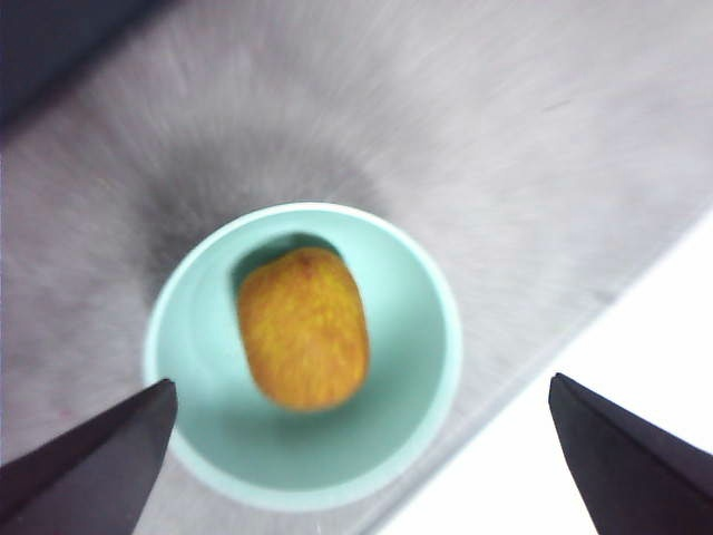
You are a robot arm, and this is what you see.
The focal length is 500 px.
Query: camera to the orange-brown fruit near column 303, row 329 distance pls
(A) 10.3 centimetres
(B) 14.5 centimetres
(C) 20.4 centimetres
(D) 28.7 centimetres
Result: C
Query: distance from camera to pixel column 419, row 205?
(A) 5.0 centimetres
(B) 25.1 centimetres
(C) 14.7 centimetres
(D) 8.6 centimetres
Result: B
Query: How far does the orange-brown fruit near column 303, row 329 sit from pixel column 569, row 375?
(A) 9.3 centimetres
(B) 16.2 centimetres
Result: B
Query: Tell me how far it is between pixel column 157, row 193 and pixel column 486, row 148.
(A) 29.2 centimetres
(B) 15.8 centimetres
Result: B
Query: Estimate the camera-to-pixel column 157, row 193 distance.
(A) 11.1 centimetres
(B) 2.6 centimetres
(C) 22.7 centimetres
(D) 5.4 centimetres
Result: C
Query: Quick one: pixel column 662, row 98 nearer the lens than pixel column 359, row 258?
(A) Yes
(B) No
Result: B
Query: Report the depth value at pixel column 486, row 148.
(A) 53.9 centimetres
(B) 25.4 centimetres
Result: B
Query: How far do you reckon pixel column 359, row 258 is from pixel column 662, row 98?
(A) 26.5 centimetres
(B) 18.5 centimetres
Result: B
